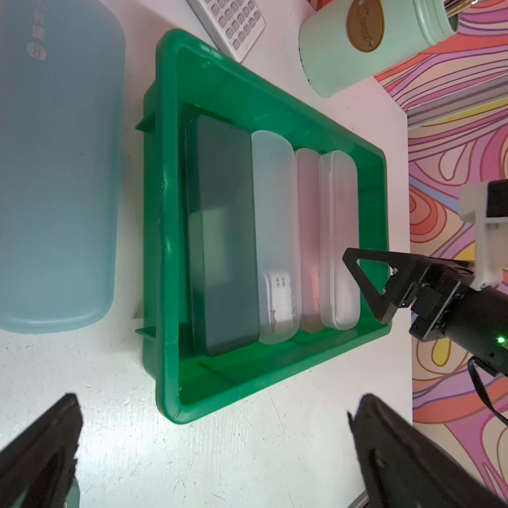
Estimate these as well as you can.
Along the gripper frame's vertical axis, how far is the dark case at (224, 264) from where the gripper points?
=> 3.9 centimeters down
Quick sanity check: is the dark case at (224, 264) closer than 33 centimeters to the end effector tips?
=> yes
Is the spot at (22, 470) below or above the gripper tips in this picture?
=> below
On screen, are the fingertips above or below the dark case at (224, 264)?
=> below
